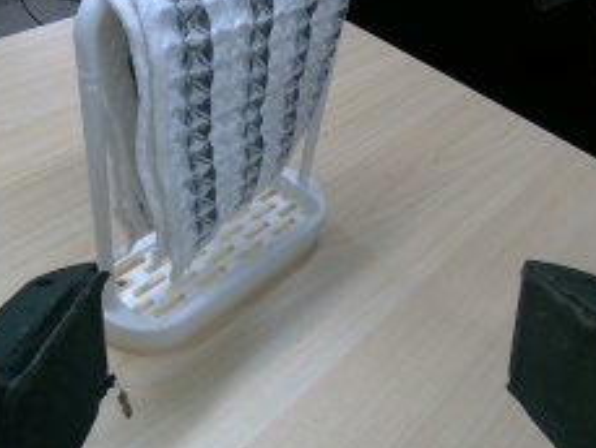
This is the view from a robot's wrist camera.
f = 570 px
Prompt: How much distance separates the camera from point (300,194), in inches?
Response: Approximately 14.8in

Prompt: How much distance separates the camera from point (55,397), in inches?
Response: Approximately 2.9in

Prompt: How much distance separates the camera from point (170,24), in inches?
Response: Approximately 7.1in

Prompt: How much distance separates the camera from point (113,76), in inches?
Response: Approximately 7.5in

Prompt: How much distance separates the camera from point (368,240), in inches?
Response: Approximately 15.3in

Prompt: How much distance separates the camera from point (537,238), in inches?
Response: Approximately 16.5in

